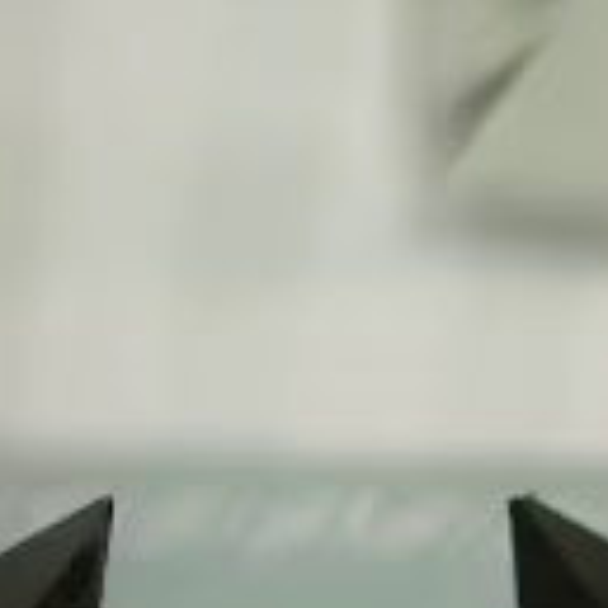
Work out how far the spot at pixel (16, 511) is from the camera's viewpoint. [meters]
0.318 metres
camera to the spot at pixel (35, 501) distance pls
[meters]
0.318 metres
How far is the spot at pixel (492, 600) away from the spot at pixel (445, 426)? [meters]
0.053 metres
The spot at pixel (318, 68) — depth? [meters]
0.308 metres
